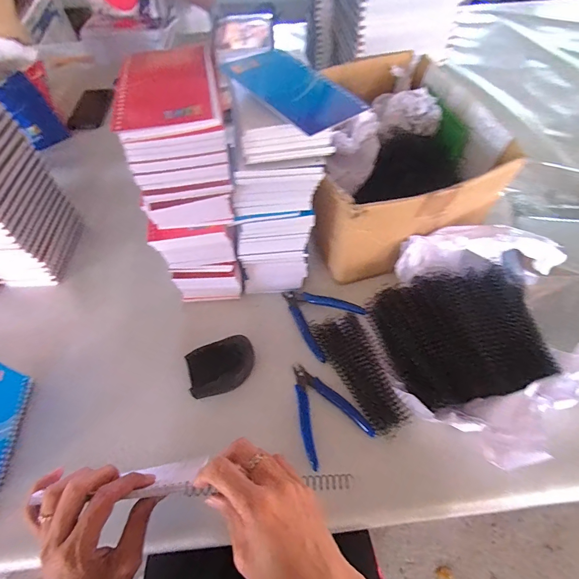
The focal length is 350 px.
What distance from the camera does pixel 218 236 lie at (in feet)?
1.315

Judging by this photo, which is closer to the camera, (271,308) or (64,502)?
(64,502)

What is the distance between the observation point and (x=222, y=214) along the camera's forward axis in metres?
0.375

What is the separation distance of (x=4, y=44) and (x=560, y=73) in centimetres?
113.4

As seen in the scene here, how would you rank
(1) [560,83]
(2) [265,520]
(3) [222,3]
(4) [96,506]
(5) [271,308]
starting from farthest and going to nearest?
(3) [222,3], (1) [560,83], (5) [271,308], (4) [96,506], (2) [265,520]

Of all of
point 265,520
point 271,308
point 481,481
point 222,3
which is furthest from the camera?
point 222,3

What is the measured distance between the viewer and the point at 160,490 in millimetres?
303

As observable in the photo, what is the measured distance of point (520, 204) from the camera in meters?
0.582

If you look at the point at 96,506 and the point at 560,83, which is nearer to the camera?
the point at 96,506

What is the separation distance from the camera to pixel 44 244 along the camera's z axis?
0.504 m

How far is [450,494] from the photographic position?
39.7 centimetres

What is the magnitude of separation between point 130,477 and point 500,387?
38.5 centimetres

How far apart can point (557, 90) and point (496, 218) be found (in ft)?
1.369

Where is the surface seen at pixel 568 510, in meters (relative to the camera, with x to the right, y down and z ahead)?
(0.807, 0.638, 1.025)

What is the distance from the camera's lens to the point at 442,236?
0.467m

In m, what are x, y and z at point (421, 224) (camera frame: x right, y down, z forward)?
(0.169, -0.083, 0.455)

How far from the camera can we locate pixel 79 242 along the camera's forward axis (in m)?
0.567

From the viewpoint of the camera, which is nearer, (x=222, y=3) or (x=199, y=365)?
(x=199, y=365)

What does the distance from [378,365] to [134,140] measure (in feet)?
1.159

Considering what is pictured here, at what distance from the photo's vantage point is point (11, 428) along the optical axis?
0.409 meters

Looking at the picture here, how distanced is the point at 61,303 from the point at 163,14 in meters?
0.740

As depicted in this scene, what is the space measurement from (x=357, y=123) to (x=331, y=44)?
327mm

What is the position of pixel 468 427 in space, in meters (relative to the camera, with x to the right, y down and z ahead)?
(0.191, 0.147, 0.378)
